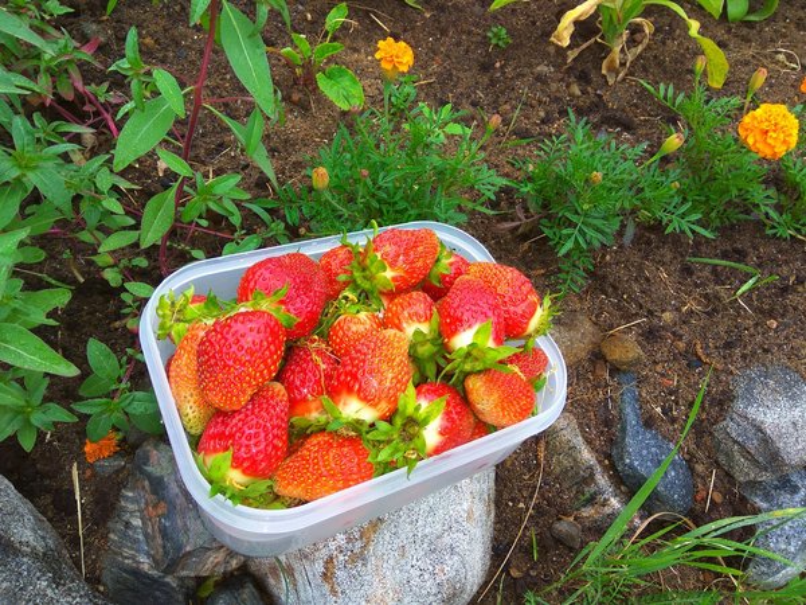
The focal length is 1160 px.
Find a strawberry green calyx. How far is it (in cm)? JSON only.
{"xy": [187, 312], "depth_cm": 53.9}
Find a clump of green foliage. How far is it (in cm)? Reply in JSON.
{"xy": [398, 170], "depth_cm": 65.4}
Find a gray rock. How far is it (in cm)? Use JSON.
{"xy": [649, 457], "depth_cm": 65.7}
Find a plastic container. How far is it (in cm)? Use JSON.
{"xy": [357, 496], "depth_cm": 51.4}
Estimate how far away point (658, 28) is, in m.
0.88
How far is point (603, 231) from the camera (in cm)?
70.4
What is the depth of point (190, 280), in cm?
58.3
